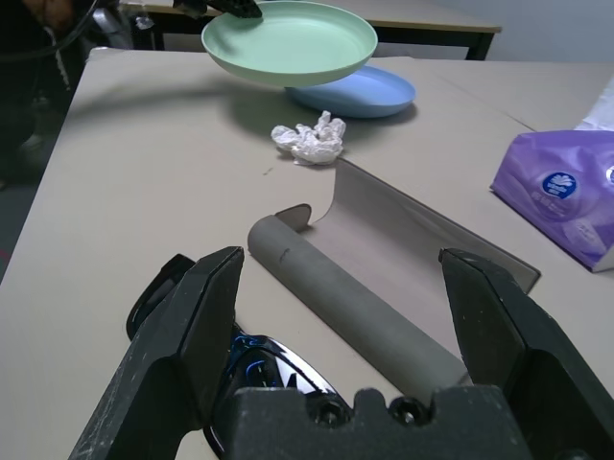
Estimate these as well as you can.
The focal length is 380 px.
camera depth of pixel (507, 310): 8.6cm.
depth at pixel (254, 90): 52.1cm.
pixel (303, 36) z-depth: 46.1cm.
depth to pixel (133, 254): 24.9cm.
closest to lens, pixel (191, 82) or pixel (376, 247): Pixel (376, 247).
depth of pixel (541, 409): 7.6cm.
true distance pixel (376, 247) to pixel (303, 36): 30.9cm.
